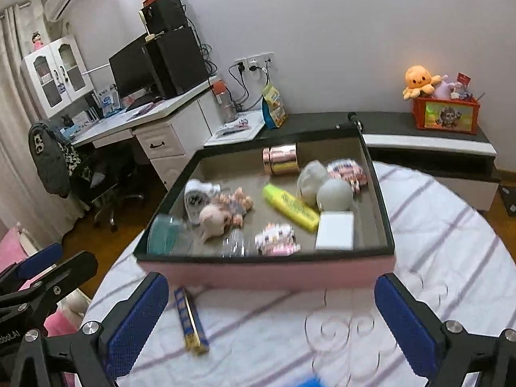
**If a loop walks image rows from top to bottom, which of the blue-and-gold harmonica or the white block seen at (335, 230) does it hit last? Return JSON.**
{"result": "the blue-and-gold harmonica"}

**In a horizontally flipped copy of this image, which side of the white block seen at (335, 230) would the blue-and-gold harmonica be on, left or right? Return JSON.**
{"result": "right"}

